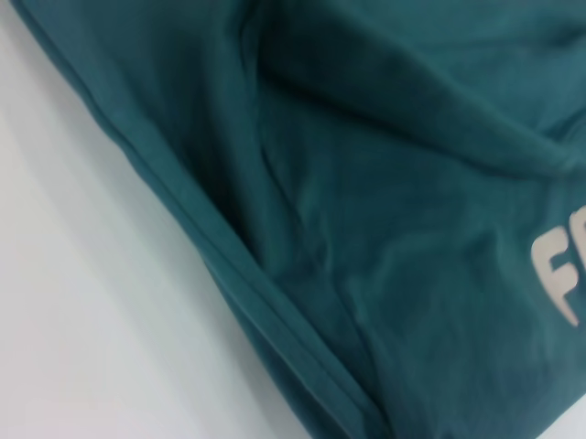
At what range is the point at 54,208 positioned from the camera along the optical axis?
188 millimetres

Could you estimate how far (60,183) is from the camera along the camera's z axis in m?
0.190

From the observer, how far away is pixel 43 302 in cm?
18.1

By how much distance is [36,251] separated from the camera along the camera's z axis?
18.3cm

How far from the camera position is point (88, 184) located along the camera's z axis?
0.194m

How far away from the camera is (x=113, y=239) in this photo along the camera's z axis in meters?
0.195

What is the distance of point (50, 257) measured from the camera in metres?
0.184

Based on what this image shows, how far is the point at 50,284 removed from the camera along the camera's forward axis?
18.3 centimetres
